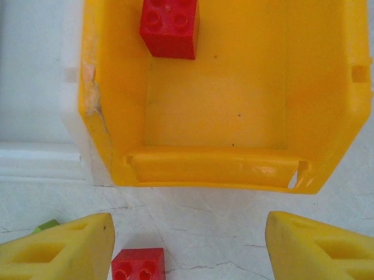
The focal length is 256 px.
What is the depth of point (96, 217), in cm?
8.4
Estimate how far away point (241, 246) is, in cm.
17.6
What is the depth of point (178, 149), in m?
0.150
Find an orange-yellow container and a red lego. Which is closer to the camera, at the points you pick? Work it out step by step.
Orange-yellow container: pixel (318, 70), depth ≈ 12.7 cm
Red lego: pixel (138, 273), depth ≈ 15.9 cm
Comparison: 12.7 < 15.9
Answer: orange-yellow container
